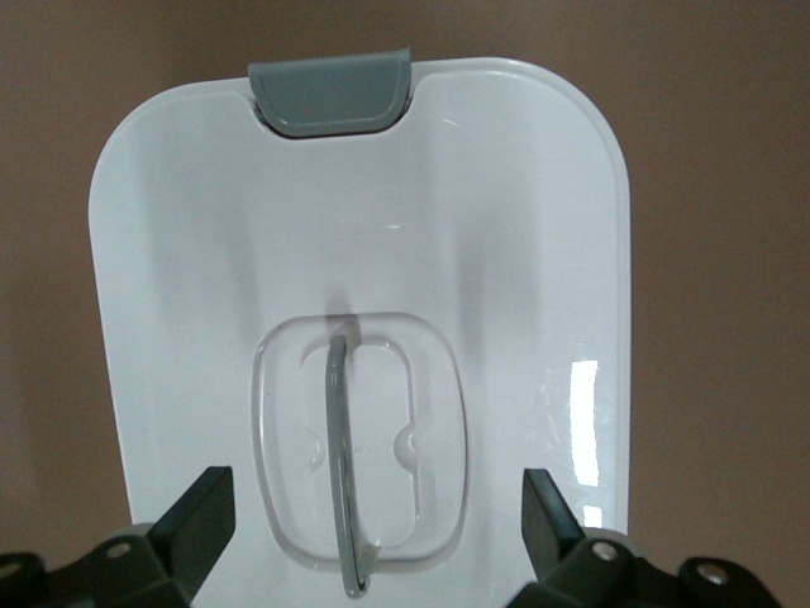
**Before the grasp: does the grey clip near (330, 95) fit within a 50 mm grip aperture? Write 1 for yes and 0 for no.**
1

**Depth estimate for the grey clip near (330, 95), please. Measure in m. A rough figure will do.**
approximately 0.19 m

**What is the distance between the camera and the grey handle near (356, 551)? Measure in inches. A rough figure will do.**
approximately 8 in

